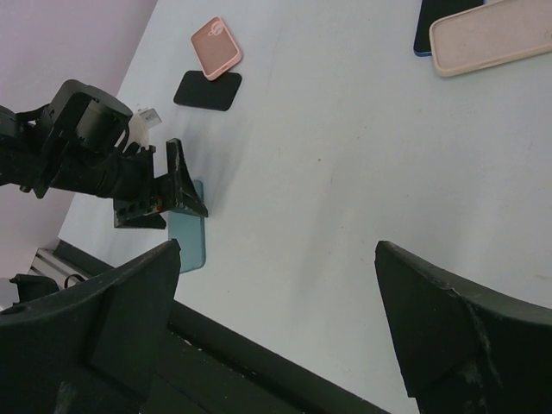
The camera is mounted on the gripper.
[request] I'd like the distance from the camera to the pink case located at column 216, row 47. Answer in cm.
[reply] 62.1
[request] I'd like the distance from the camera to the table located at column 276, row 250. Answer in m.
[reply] 0.440
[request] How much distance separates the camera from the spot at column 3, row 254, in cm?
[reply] 71.2
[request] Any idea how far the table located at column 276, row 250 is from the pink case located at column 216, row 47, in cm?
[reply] 41.2
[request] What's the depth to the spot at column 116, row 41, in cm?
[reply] 80.4
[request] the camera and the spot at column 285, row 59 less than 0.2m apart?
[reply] no
